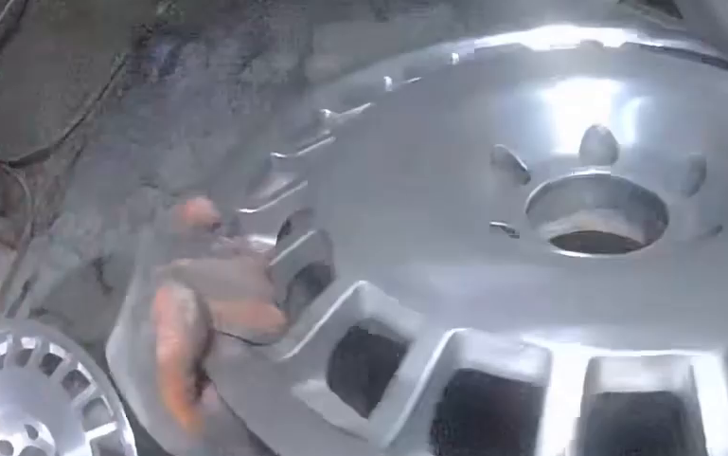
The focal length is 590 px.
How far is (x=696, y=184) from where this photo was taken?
33.8 cm

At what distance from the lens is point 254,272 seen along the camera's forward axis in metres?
0.283

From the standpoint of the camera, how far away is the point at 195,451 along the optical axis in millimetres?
228

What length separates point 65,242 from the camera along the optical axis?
3.789 feet

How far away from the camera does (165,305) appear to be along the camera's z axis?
0.222 meters
